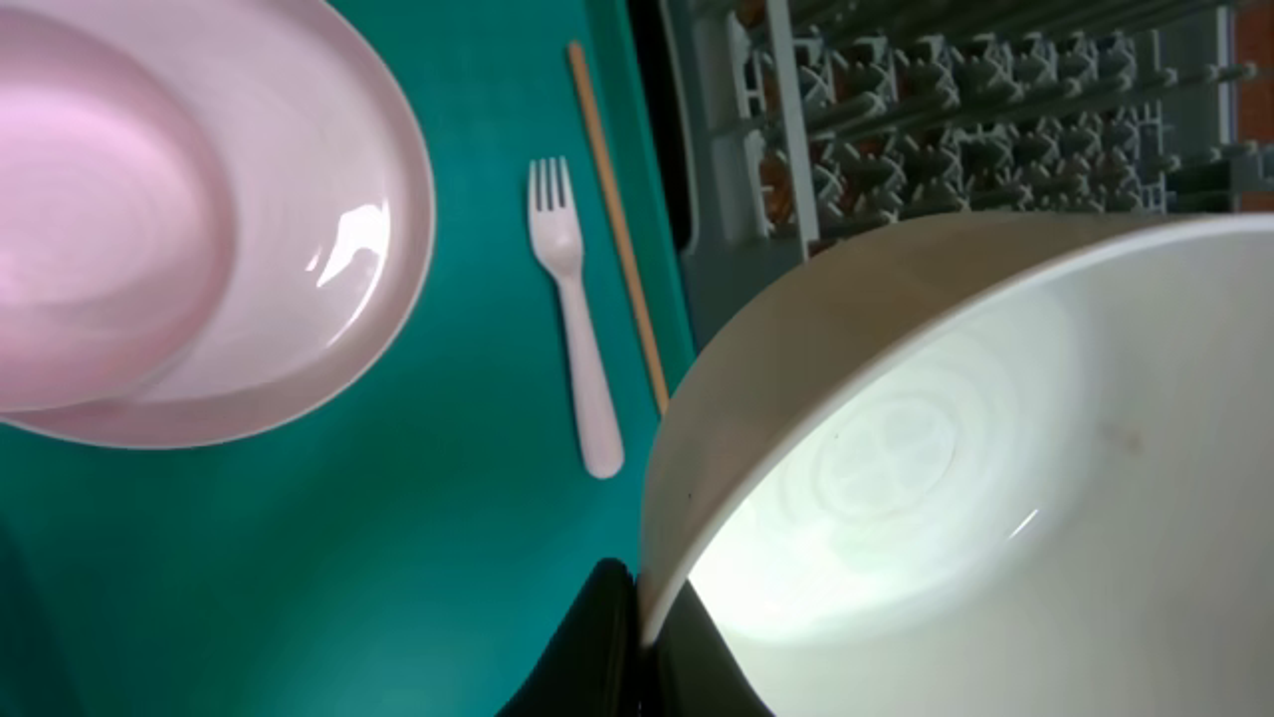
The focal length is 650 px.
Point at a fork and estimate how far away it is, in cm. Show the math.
Position in the image: (550, 200)
Opposite edges: (541, 160), (604, 476)
Size in the image = √((604 − 541)² + (476 − 160)²) = 322 px
True size ≈ 16.0 cm
Distance = focal length × true size ÷ size in the image = 650 × 16.0 ÷ 322 = 32.3 cm
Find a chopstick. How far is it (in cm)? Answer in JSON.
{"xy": [578, 50], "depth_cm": 31.4}
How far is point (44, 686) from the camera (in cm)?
23.7
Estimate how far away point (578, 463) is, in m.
0.333
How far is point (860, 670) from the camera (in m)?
0.136
